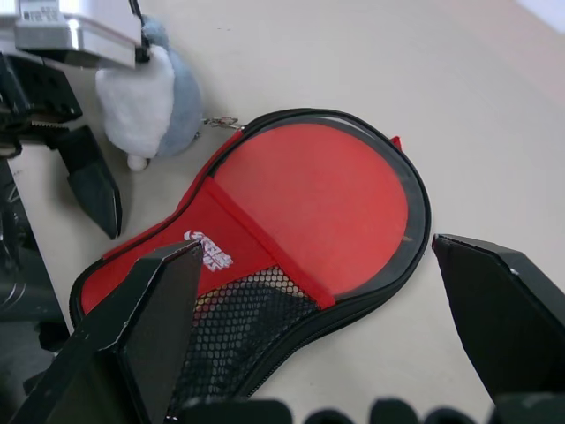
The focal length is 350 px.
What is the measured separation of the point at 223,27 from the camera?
36.2 centimetres

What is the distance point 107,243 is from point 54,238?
3.4cm

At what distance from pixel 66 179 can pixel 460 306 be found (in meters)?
0.26

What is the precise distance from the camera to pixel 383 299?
0.24m

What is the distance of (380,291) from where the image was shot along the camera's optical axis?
24.0cm

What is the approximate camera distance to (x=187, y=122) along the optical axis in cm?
25.0

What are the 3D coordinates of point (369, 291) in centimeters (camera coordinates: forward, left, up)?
(23.8, -6.3, -5.5)

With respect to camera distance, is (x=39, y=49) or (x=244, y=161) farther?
(x=244, y=161)

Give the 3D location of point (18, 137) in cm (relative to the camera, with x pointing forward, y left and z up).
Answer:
(19.5, 14.6, 4.2)

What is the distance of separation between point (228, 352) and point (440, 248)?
0.14 meters

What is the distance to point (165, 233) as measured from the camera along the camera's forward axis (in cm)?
22.5

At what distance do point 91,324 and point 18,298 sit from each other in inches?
9.09

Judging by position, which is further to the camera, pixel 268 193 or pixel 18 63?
pixel 268 193

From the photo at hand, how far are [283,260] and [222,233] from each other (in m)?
0.04

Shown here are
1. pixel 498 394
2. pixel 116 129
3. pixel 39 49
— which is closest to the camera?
pixel 498 394

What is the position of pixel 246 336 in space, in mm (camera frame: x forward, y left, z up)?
(200, 18, -73)

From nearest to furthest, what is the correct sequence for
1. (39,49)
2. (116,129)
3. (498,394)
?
1. (498,394)
2. (39,49)
3. (116,129)

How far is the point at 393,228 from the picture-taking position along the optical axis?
26.9 cm

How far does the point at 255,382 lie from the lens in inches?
7.51

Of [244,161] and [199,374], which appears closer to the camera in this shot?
[199,374]

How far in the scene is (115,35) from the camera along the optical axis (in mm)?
171

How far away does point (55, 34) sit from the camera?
154 mm

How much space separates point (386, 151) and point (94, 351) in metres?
0.28
